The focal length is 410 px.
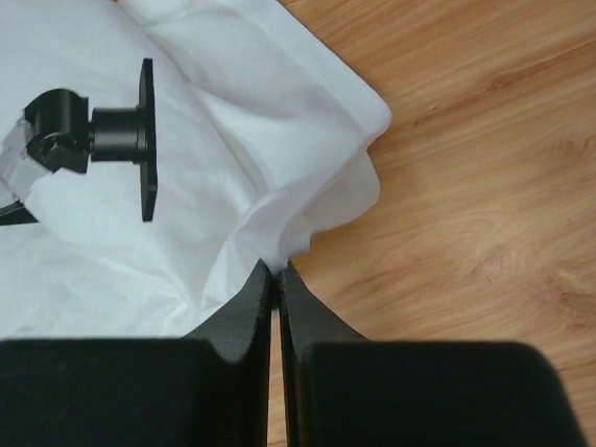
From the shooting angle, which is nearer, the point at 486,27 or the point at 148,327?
the point at 486,27

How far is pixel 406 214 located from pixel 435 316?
7.3cm

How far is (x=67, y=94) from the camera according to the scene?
28.3 cm

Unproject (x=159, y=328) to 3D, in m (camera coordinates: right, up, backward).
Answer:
(-0.112, -0.085, -0.323)

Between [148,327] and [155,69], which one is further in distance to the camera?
[148,327]

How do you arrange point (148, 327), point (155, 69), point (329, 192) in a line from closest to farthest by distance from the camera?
point (329, 192) → point (155, 69) → point (148, 327)

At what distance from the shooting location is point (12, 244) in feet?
1.145

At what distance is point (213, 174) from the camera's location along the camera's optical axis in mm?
283

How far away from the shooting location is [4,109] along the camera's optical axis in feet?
1.056

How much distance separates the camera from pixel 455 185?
271mm

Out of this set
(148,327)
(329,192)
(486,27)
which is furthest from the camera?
(148,327)

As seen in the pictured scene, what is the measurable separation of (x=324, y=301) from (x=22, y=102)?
0.291 m

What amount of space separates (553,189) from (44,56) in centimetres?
38.1

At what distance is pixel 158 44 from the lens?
0.299 meters

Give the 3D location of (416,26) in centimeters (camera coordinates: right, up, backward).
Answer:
(8.0, 13.2, -26.9)

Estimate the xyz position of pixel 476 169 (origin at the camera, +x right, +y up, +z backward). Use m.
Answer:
(0.116, 0.035, -0.267)

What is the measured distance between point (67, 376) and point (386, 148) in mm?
269

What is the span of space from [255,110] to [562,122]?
0.648 ft

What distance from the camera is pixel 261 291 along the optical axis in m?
0.107

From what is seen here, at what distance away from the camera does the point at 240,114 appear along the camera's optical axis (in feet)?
0.929

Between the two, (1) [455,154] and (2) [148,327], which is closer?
(1) [455,154]

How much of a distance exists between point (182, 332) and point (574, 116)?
0.310 meters

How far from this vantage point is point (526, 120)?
258mm
